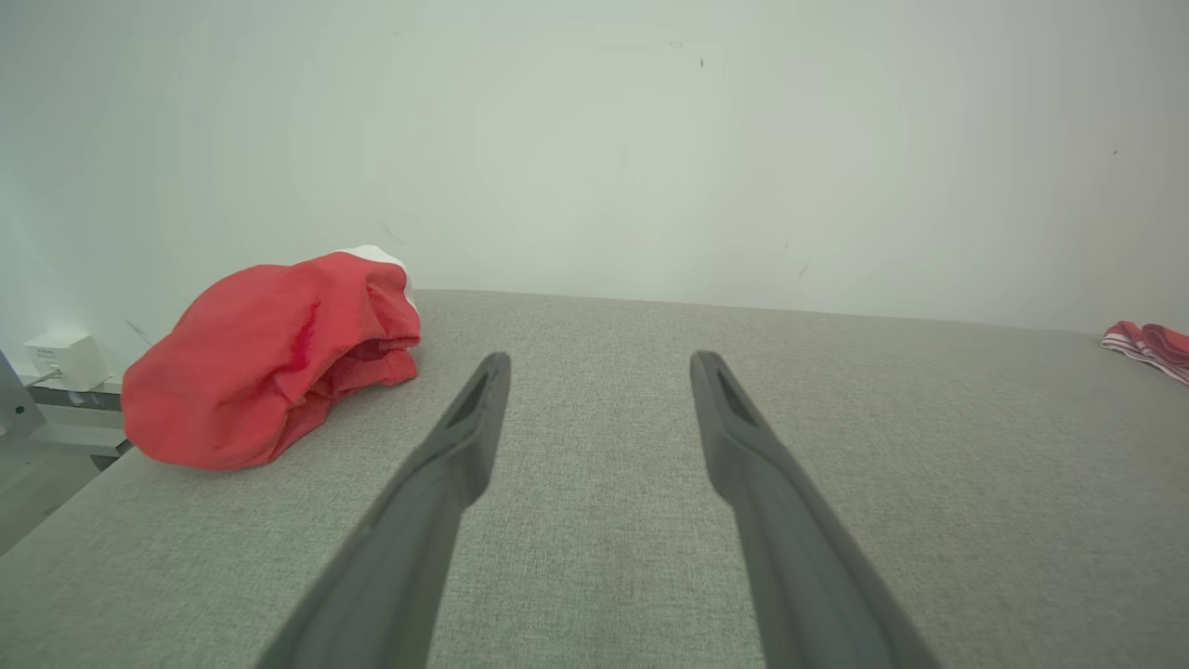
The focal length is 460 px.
Width of the red cloth garment @ (294, 333) greater than 30 cm? Format: JSON
=> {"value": false}
